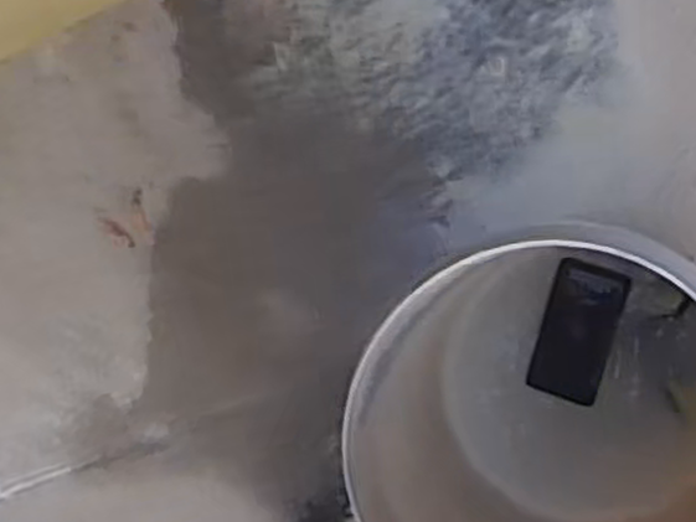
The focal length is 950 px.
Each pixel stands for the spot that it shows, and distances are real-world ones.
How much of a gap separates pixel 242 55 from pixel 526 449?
0.519 meters

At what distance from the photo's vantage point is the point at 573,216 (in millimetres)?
989

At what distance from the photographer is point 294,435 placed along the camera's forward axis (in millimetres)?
1115

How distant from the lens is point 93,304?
118.1 centimetres

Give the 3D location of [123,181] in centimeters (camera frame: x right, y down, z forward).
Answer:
(-23.0, -8.6, 115.7)

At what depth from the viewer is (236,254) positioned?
3.721ft

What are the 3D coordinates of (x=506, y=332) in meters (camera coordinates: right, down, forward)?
(0.152, 0.069, 0.899)

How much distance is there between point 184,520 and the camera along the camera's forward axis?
1.175 meters

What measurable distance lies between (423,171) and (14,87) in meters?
0.446

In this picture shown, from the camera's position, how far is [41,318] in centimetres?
119.4

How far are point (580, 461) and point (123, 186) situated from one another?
23.39 inches

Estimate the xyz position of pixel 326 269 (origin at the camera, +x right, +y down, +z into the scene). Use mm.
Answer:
(-15, 10, 1096)

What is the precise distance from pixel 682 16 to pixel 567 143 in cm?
17.6

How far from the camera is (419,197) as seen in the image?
3.425ft

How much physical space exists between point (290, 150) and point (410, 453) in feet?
1.341

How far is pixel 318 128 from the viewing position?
107.7 cm

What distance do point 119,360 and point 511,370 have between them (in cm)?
48.0

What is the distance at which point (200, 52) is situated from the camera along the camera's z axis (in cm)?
110.5
